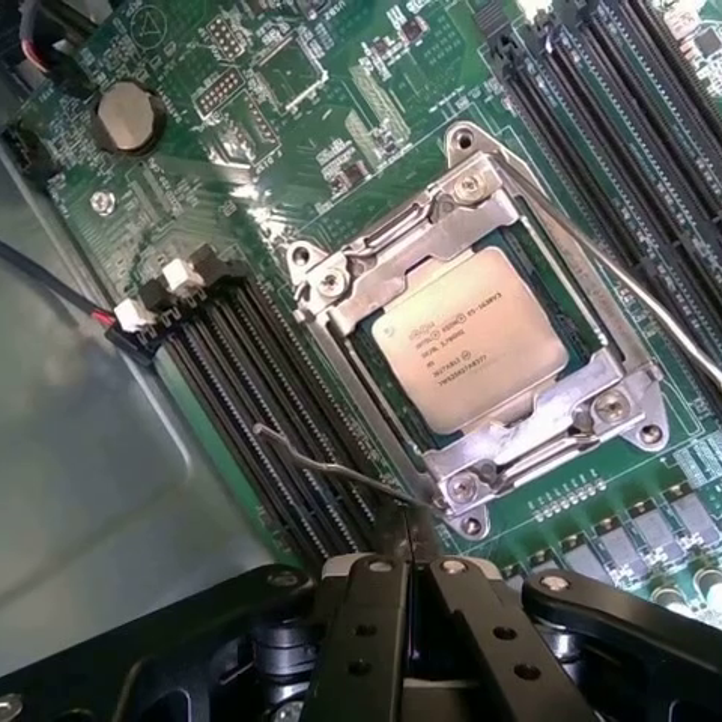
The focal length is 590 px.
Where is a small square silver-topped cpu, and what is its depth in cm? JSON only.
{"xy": [470, 345], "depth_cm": 16.2}
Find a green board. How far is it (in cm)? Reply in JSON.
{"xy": [306, 124], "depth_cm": 17.3}
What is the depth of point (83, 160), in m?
0.19
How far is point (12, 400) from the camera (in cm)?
14.4
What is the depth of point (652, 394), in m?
0.16
